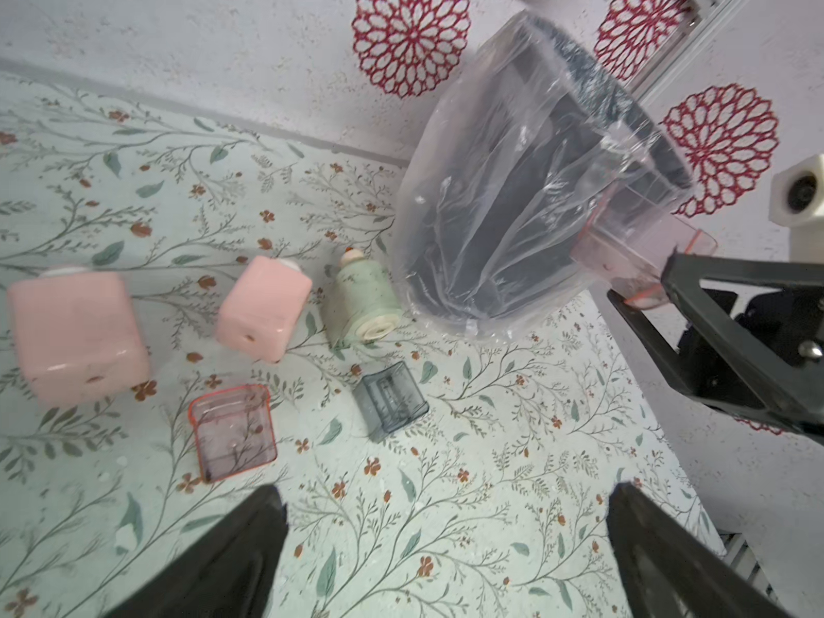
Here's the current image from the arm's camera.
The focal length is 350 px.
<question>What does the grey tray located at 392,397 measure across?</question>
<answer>roughly 6.9 centimeters</answer>
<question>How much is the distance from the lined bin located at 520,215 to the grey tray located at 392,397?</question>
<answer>roughly 22.0 centimeters</answer>
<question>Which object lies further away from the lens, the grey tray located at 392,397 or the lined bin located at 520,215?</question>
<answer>the grey tray</answer>
